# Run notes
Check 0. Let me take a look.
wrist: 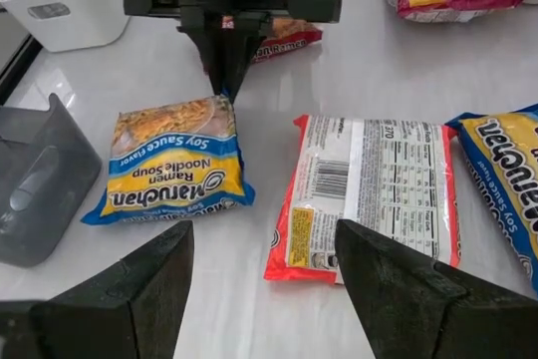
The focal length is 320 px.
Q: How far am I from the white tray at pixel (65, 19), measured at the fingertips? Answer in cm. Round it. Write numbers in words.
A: forty-four centimetres
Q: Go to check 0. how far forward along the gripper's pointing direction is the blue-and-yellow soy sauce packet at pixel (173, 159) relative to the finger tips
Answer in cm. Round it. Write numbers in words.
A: sixteen centimetres
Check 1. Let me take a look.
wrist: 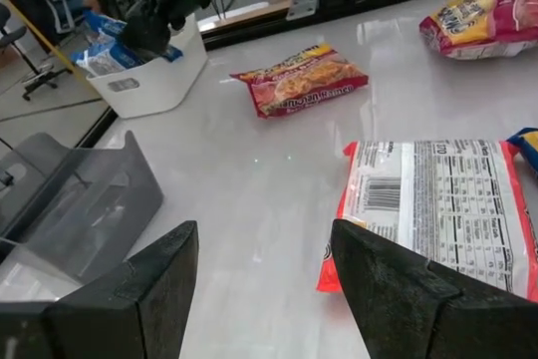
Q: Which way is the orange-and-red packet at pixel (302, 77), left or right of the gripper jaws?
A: right
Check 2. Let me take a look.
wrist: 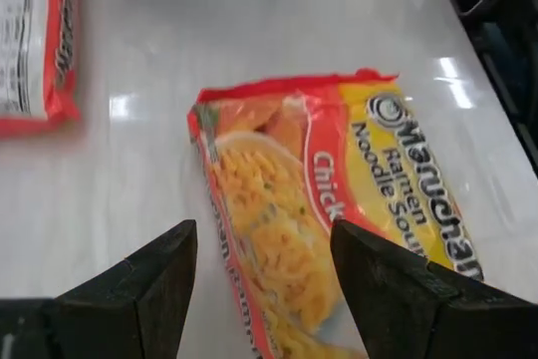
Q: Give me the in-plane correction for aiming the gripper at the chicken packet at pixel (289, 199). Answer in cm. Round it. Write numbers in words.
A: right one centimetre, up zero centimetres
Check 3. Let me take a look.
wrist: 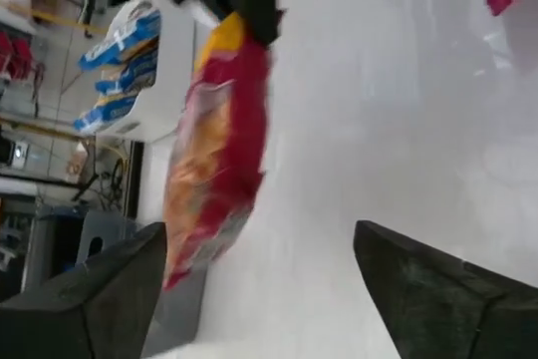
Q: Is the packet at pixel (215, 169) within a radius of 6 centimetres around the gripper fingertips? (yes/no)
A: yes
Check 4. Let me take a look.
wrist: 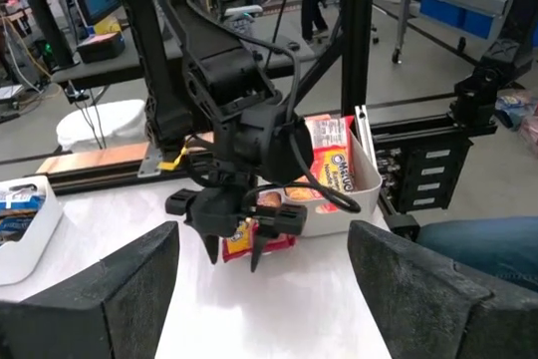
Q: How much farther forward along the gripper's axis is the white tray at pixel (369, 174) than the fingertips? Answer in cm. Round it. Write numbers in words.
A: thirty-seven centimetres
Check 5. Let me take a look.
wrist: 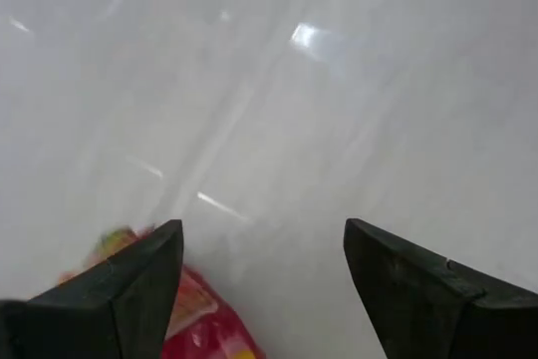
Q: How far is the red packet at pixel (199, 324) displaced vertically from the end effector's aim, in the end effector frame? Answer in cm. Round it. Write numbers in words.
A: down four centimetres
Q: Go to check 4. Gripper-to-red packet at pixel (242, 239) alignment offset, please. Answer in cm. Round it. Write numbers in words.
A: left zero centimetres, down eighteen centimetres
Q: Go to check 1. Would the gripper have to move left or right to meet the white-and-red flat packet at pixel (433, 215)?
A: right
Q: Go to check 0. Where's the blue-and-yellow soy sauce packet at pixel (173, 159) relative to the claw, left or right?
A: left
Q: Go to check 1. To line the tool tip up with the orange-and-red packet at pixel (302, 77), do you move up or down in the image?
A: up
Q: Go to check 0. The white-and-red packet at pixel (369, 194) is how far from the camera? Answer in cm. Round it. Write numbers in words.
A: twenty-one centimetres
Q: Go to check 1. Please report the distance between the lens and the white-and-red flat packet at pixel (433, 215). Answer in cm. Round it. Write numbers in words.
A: twenty centimetres
